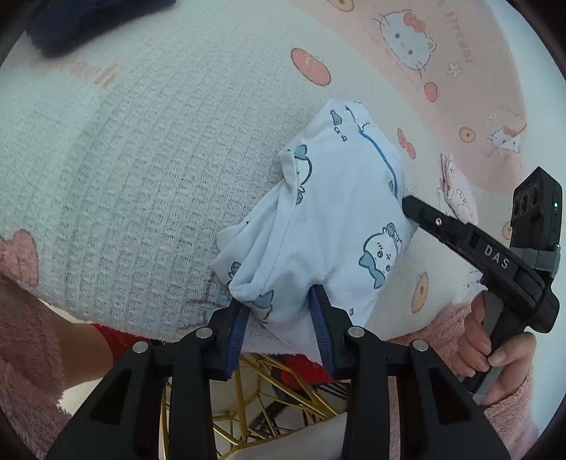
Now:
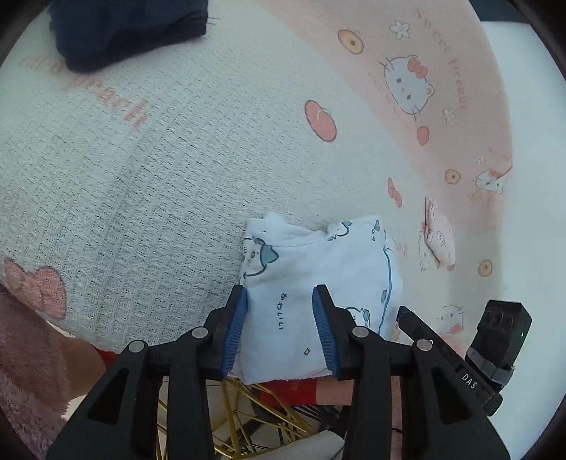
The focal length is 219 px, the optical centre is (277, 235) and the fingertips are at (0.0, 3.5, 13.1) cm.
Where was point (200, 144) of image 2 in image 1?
[171, 90]
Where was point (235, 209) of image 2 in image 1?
[211, 149]
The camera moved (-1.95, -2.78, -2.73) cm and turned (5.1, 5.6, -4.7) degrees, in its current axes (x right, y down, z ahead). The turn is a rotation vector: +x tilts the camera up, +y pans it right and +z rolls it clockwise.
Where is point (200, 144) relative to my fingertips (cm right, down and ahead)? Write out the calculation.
Same point in image 1: (171, 90)
Lens distortion: too large to triangulate
Depth by eye ≈ 13.7 cm
Right of the camera ≈ -5.4 cm
Down from the camera ≈ -6.4 cm
From the fingertips = (right, down, depth) - fingertips = (-5.4, -6.4, 13.7) - (0.0, 3.5, 13.1) = (-5.4, -9.9, 0.6) cm
Between the fingers? no
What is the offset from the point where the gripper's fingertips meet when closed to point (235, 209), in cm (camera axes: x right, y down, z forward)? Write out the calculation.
Same point in image 1: (211, 149)
Lens distortion: too large to triangulate
Depth by eye ≈ 15.0 cm
Right of the camera = (x - centre x) × depth / focal length = (235 - 277) × 15.0 / 219 = -2.9 cm
Down from the camera = (y - centre y) × depth / focal length = (209 - 235) × 15.0 / 219 = -1.8 cm
From the fingertips = (right, down, depth) - fingertips = (-2.9, -1.8, 15.0) - (0.0, 3.5, 13.1) = (-2.9, -5.3, 1.9) cm
Between the fingers? no
